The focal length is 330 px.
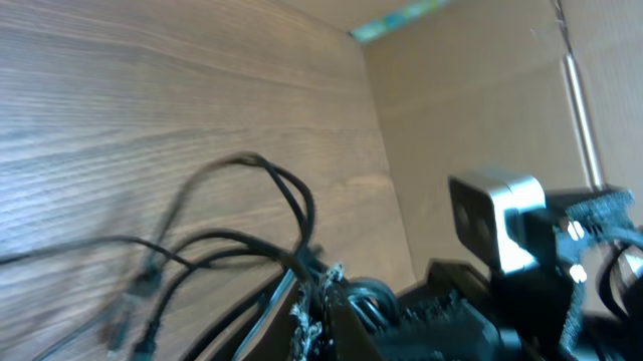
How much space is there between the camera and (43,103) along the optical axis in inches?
11.76

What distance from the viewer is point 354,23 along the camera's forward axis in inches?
32.22

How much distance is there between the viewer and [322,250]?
1.947 feet

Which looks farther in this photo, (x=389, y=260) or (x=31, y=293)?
(x=389, y=260)

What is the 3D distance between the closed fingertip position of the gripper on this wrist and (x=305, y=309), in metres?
0.021

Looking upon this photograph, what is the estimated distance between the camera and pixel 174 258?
37.2cm

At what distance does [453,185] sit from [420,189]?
0.726 m

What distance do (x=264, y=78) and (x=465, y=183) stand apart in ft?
1.522

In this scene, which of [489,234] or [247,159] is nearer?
[489,234]

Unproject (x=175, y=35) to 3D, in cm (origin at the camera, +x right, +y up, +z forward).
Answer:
(-19.3, 19.1, 42.6)

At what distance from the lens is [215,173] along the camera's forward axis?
1.439ft

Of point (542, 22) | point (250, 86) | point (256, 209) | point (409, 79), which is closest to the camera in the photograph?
point (256, 209)

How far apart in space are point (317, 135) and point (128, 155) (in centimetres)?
36.9

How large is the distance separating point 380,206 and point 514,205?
0.687m

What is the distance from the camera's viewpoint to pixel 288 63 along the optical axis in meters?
0.619

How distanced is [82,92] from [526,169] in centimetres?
81.5

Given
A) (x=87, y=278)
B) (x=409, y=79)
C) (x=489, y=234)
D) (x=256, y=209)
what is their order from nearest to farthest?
(x=489, y=234), (x=87, y=278), (x=256, y=209), (x=409, y=79)

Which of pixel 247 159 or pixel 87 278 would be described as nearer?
pixel 87 278

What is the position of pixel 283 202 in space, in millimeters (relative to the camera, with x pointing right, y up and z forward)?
(-63, -35, 536)

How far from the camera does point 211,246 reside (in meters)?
0.413

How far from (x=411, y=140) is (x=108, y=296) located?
2.444 ft

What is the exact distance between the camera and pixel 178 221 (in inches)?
15.08

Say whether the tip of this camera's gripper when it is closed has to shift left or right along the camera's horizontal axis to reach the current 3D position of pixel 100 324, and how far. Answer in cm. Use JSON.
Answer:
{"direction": "left", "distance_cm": 20.6}

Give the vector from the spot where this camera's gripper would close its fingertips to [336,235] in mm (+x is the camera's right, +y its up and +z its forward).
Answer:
(27, -72, 543)

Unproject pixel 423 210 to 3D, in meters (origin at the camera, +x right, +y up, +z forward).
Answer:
(0.270, -0.078, 0.875)

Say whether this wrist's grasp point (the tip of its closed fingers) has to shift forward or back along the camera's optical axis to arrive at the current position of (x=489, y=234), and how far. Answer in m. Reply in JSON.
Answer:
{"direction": "forward", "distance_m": 0.052}

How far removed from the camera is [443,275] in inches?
7.32
